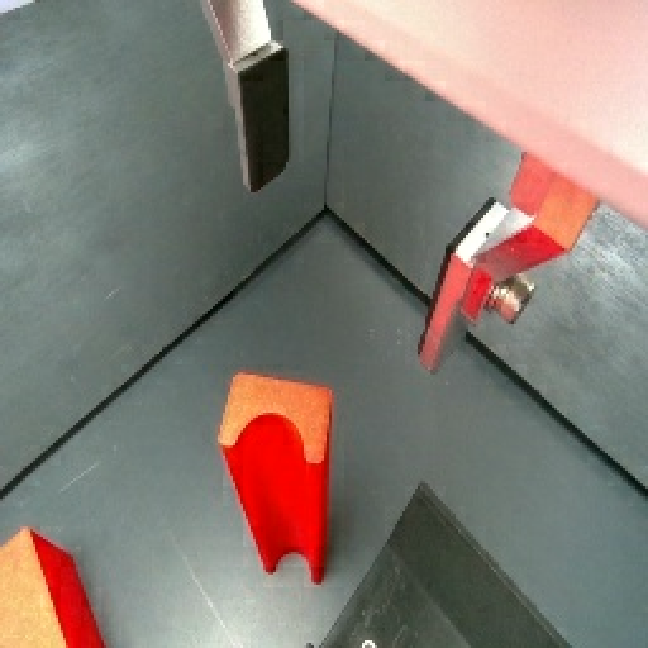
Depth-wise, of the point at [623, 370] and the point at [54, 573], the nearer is the point at [54, 573].
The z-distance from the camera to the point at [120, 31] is thirty centimetres.
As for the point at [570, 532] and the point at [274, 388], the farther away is the point at [570, 532].
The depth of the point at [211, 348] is thirty-four centimetres.
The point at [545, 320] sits thirty-one centimetres from the camera.
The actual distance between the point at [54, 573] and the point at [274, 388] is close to eighteen centimetres.
